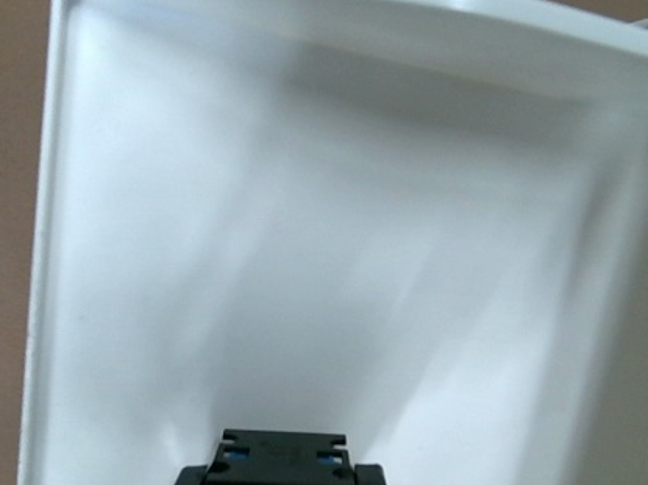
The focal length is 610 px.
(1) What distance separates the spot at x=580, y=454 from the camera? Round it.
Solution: 0.19 meters
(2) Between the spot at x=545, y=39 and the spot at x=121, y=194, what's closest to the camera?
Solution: the spot at x=545, y=39
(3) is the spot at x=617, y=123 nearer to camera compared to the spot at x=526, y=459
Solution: yes
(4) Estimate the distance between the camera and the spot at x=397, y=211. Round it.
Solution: 0.17 meters
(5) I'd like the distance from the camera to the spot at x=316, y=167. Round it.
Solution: 0.16 meters
